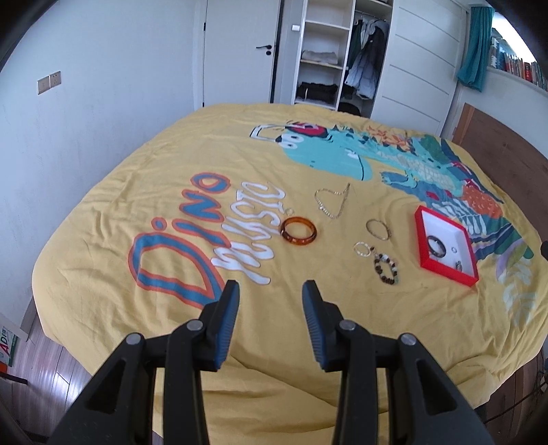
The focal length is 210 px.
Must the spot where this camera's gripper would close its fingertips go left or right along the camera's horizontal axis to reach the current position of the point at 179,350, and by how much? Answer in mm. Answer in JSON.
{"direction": "left", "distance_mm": 32}

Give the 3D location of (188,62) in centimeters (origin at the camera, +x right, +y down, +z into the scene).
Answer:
(-88.9, -181.3, 159.1)

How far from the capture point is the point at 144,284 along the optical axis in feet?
1.00

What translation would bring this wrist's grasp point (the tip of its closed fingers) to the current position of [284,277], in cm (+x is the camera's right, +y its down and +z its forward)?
(2.3, 4.4, 22.2)

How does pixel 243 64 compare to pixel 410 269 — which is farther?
pixel 243 64

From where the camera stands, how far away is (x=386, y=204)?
53.4 cm

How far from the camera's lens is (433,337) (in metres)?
0.27

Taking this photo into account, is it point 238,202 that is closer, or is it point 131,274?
point 131,274

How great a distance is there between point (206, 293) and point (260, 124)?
32.05 inches

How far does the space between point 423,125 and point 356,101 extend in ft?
2.46

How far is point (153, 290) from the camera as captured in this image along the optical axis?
11.76 inches

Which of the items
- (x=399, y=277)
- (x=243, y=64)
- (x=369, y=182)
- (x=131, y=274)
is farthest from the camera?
(x=243, y=64)

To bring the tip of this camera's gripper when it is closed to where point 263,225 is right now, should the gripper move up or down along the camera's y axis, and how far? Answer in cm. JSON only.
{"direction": "up", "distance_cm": 4.5}

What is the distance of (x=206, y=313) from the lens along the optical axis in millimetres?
85

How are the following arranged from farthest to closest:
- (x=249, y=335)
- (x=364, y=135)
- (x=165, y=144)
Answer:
(x=364, y=135) > (x=165, y=144) > (x=249, y=335)

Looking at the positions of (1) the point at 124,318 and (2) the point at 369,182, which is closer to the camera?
(1) the point at 124,318

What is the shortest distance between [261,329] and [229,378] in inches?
3.49

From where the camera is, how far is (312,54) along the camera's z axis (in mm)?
1256

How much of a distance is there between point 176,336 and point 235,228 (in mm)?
349

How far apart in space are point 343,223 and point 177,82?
216.2 cm

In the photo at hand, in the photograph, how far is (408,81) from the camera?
108.3 centimetres

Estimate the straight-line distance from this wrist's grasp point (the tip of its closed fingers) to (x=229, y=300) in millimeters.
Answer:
41

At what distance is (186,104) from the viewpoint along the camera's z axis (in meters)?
1.90

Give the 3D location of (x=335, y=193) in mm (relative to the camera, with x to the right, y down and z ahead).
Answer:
(171, -101, 542)

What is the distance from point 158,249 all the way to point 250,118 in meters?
0.83

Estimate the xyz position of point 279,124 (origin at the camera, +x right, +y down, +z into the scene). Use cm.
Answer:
(3.7, -49.8, 89.3)

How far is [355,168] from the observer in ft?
2.14
